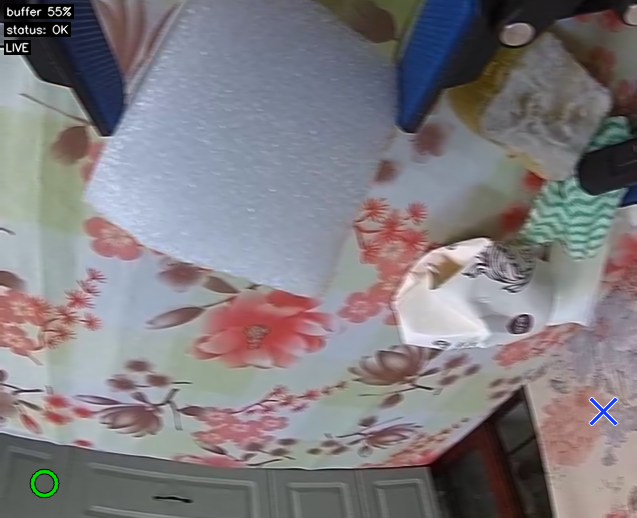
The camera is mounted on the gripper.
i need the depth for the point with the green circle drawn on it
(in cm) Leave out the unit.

119.6

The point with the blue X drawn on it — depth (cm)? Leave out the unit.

55.2

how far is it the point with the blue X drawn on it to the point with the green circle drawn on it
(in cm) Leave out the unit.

156.2

